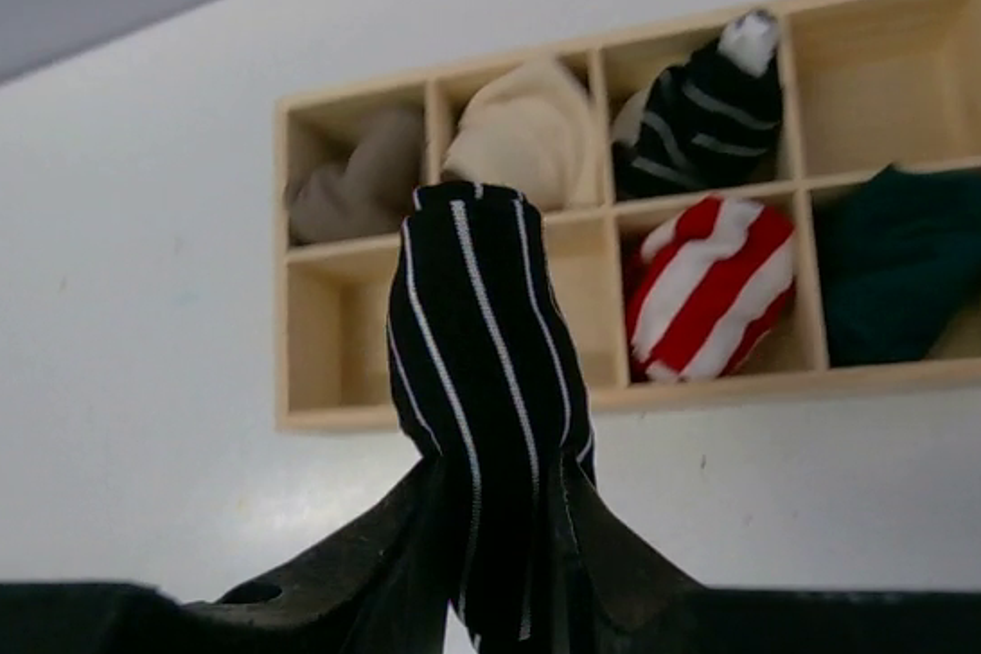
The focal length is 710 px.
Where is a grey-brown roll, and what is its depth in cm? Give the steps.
Position in the image: (360, 187)
Opposite edges: (287, 183), (421, 167)
Size in the image = √((421 - 287)² + (183 - 167)²) = 135 px
Real size ≈ 6.4 cm
Distance = focal length × real size / size in the image = 710 × 6.4 / 135 = 33.7 cm
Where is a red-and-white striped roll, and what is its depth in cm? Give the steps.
Position in the image: (710, 282)
Opposite edges: (709, 196), (709, 378)
Size in the image = 378 - 196 = 182 px
Real size ≈ 7.1 cm
Distance = focal length × real size / size in the image = 710 × 7.1 / 182 = 27.7 cm
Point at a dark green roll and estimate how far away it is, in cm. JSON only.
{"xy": [908, 257], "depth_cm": 26.3}
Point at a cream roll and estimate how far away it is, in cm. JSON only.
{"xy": [521, 132], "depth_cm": 30.2}
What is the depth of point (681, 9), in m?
0.344
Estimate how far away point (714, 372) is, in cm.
28.0
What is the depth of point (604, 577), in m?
0.083
